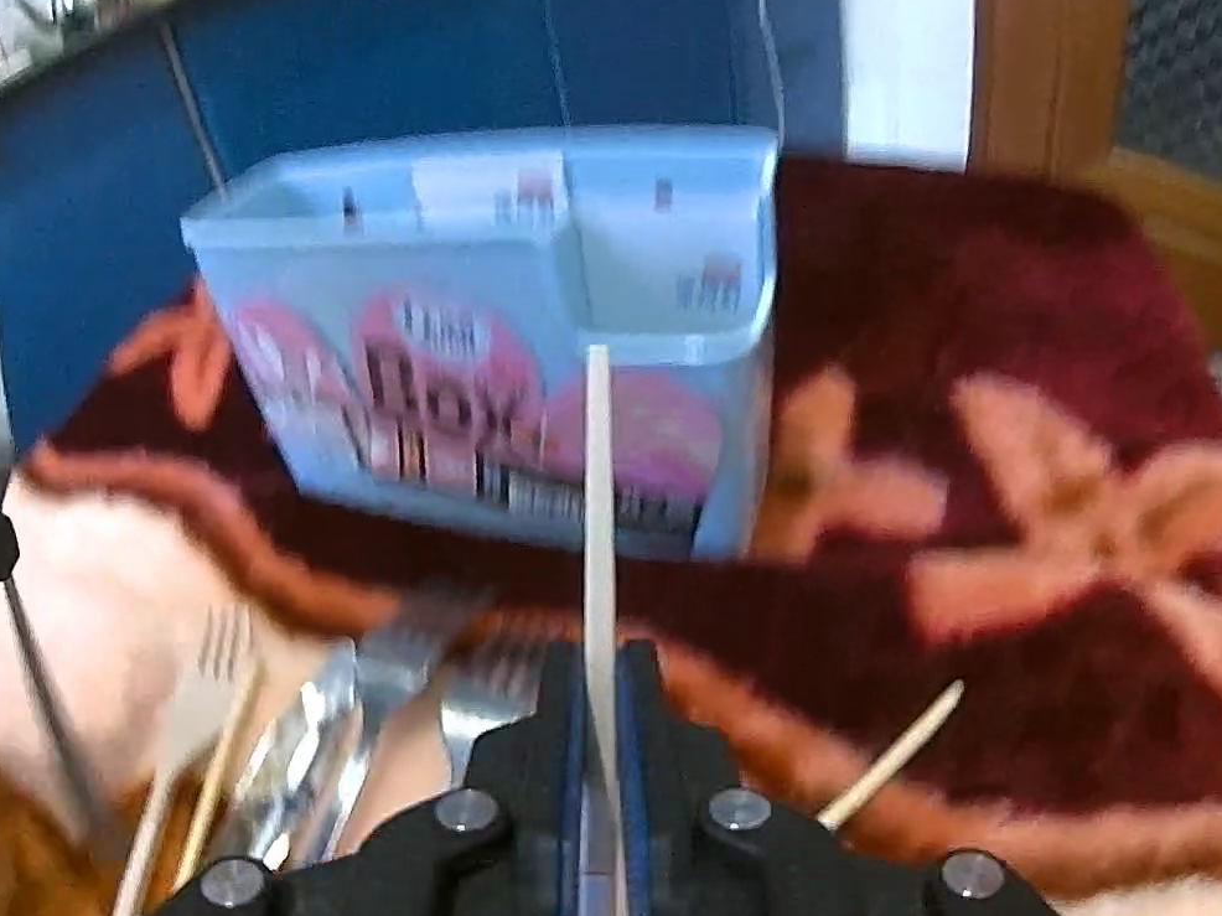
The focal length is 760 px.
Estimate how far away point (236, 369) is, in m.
0.368
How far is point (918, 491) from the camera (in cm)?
25.1
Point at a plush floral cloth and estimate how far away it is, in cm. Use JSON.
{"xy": [1025, 381], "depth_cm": 26.9}
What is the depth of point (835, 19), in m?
1.277
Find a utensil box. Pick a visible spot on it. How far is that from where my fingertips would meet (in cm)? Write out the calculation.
Where the fingertips would meet: pixel (598, 681), depth: about 12.9 cm
Utensil box: pixel (492, 343), depth: about 20.6 cm
Ahead = object depth - fingertip depth = 20.6 - 12.9 = 7.7 cm
Right of the fingertips: about -2.8 cm
Down from the fingertips: about -7.2 cm
Distance = sqrt(ahead^2 + right^2 + down^2) = sqrt(7.7^2 + (-2.8)^2 + (-7.2)^2) = 10.9 cm
